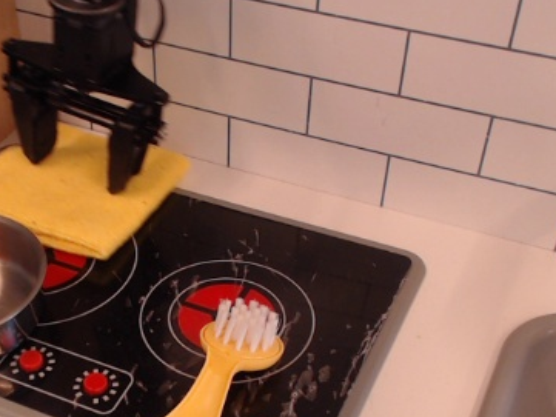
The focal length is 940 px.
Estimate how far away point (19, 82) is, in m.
0.523
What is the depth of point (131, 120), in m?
0.510
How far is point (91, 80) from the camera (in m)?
0.501
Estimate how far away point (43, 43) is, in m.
0.526
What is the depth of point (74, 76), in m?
0.504
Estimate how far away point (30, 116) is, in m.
0.533
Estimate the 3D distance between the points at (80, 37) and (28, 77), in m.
0.054
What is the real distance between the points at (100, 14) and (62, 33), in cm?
3.0
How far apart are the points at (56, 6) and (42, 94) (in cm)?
7.0
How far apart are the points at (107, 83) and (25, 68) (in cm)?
5.4
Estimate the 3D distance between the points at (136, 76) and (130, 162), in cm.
4.7
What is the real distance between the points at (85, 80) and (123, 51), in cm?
3.1
